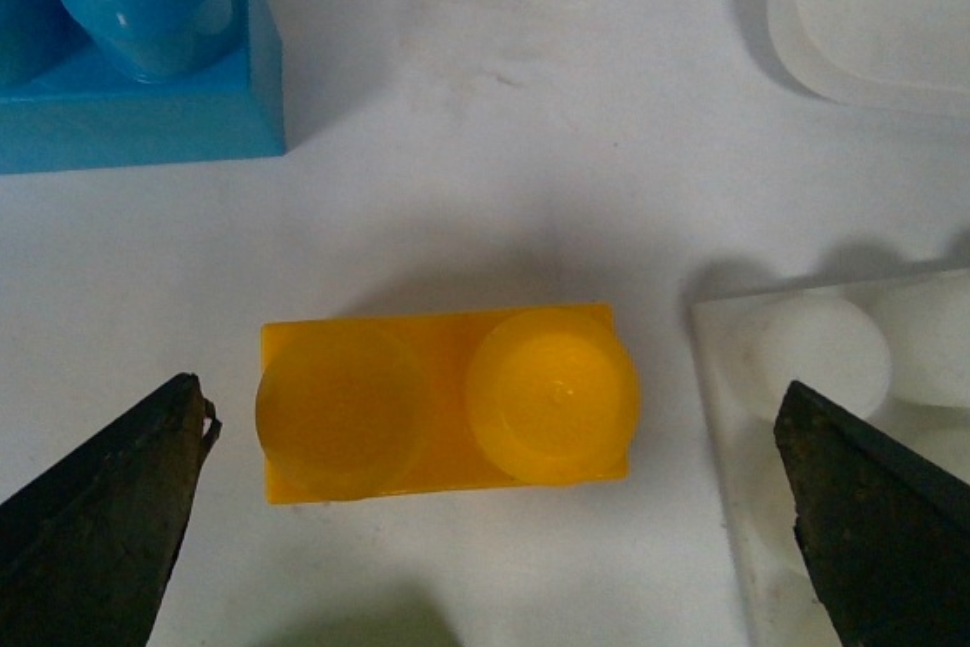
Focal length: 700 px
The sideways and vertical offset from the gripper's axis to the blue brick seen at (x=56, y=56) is 7.6 cm left and 3.8 cm up.
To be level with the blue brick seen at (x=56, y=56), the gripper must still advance 5.0 cm.
